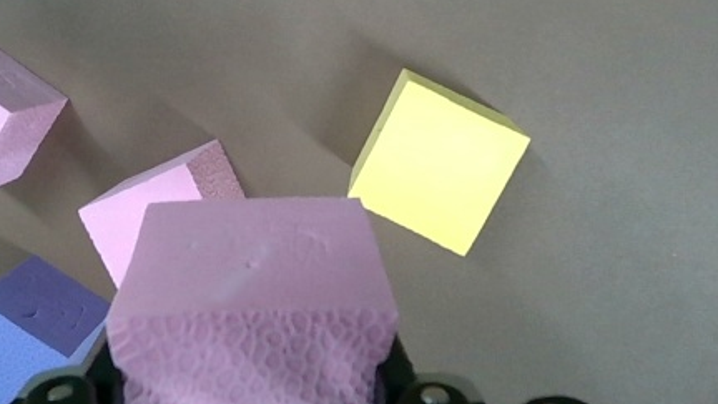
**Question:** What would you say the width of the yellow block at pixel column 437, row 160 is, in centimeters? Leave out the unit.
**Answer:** 6.3

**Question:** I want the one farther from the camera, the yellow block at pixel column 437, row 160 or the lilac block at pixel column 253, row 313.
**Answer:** yellow block

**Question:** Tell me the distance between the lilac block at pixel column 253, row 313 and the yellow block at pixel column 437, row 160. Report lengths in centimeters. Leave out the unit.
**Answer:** 18.1

